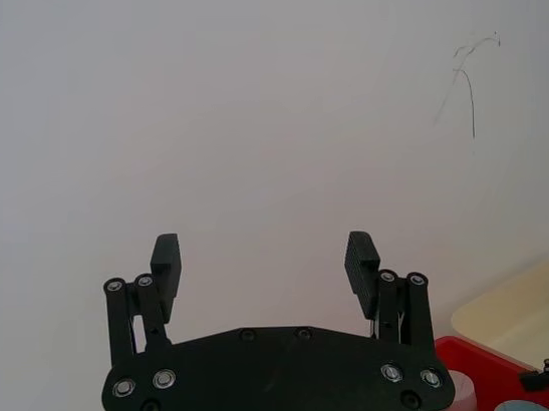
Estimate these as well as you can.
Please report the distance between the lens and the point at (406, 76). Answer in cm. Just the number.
56.9
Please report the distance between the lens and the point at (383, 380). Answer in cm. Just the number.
9.9
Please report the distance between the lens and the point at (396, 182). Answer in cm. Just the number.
57.7
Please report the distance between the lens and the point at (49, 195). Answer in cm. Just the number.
41.3
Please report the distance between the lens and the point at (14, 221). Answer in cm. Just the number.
40.3
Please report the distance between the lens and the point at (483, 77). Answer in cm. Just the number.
62.0
